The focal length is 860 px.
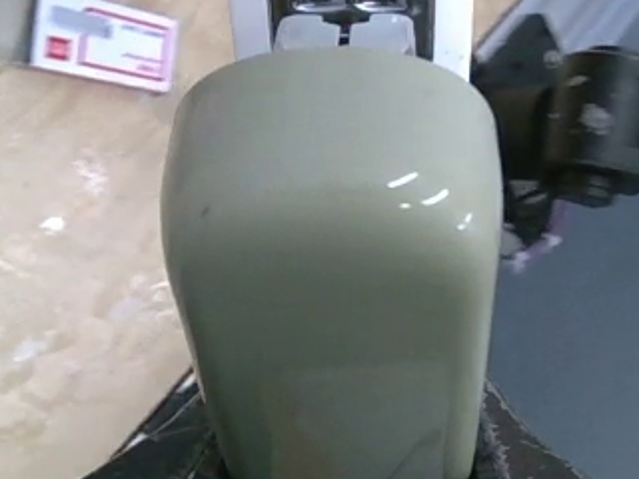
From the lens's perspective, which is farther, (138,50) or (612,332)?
(612,332)

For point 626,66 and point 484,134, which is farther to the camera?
point 626,66

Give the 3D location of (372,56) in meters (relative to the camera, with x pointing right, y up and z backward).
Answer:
(0.004, 0.015, -0.070)

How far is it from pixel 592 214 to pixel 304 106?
25.34 inches

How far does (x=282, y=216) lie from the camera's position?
64 mm

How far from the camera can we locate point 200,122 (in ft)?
0.228

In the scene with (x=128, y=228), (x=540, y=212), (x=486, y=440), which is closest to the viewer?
(x=486, y=440)

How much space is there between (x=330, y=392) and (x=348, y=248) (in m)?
0.020

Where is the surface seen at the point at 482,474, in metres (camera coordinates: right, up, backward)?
(0.018, -0.026, -0.093)

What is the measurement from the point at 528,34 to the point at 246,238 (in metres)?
0.578

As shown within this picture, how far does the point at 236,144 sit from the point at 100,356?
1.291 ft

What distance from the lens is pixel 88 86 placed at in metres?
0.424

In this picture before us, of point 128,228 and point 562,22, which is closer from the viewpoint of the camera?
point 128,228

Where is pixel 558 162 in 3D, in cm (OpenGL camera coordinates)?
(13.6, 4.4, -47.6)

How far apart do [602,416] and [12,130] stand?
52.0cm

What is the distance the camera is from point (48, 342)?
0.424 meters

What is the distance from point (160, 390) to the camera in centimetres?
46.3

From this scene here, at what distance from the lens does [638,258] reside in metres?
0.719

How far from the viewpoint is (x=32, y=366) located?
42.1cm

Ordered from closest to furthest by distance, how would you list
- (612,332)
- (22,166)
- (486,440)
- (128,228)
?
(486,440) < (22,166) < (128,228) < (612,332)

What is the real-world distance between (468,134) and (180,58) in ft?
1.318

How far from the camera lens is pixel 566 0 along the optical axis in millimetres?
634

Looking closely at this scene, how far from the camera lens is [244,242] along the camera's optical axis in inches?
2.57
